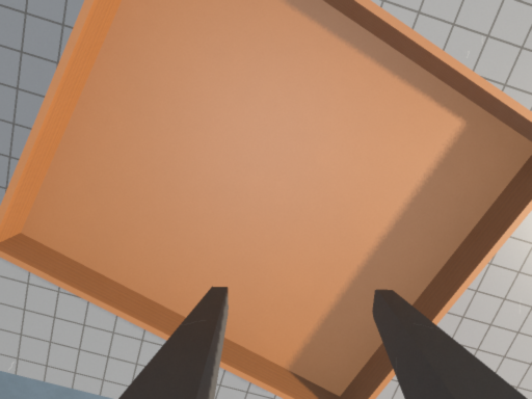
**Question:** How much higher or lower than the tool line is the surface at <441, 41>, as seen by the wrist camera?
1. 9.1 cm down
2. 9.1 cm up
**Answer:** 2. 9.1 cm up

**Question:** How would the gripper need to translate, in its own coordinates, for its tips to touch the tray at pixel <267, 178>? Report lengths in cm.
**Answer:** 1.0 cm to the left, 0.0 cm up and 14.7 cm forward

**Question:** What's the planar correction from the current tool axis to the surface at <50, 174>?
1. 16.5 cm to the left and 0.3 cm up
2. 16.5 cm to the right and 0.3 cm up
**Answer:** 1. 16.5 cm to the left and 0.3 cm up

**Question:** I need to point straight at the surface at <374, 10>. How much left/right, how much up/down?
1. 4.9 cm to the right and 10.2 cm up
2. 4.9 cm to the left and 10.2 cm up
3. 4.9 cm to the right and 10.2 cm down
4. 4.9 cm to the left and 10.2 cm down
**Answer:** 1. 4.9 cm to the right and 10.2 cm up

